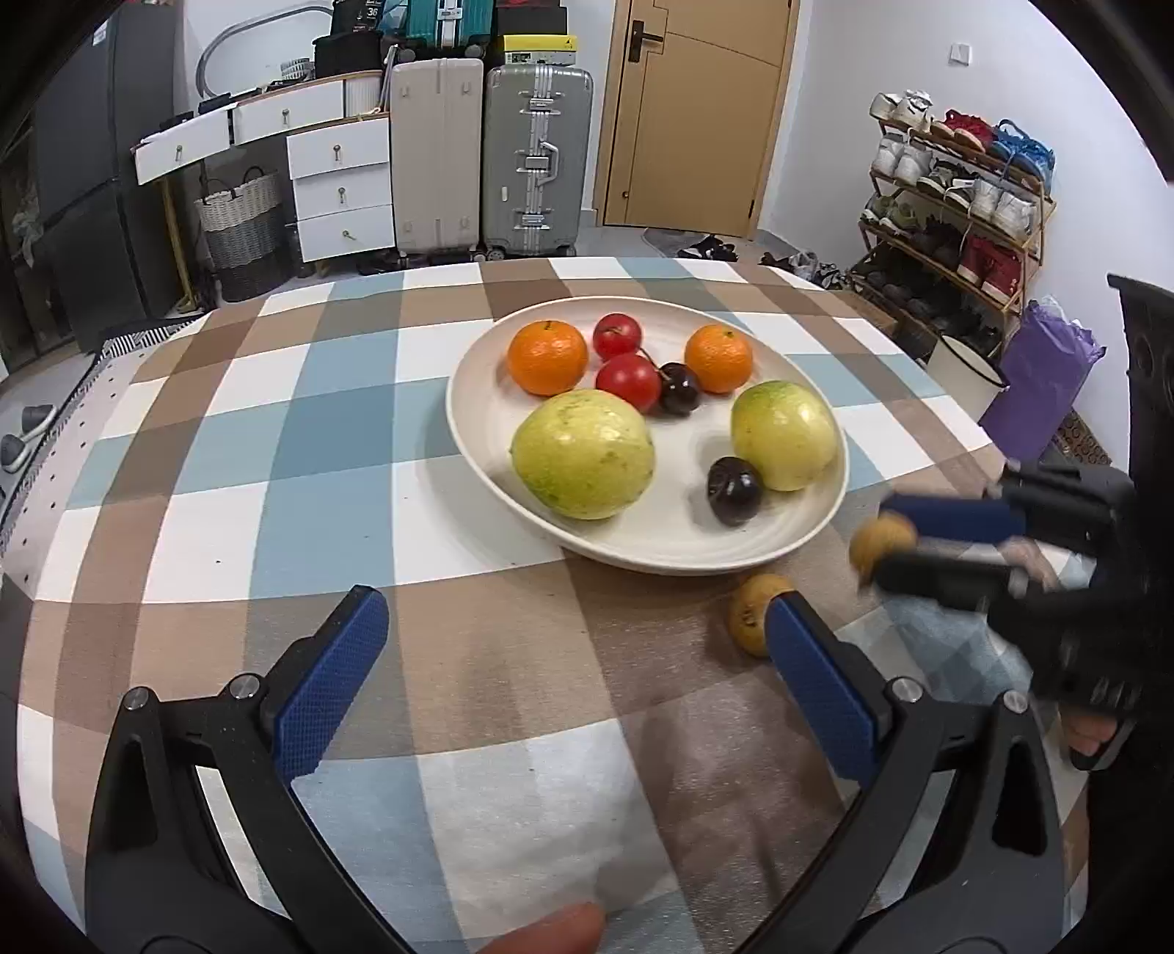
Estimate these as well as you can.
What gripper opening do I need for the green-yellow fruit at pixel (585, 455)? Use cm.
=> 6.1 centimeters
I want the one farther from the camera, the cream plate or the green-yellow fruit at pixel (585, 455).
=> the cream plate
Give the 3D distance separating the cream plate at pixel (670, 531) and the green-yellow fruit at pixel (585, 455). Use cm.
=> 7.3 centimeters
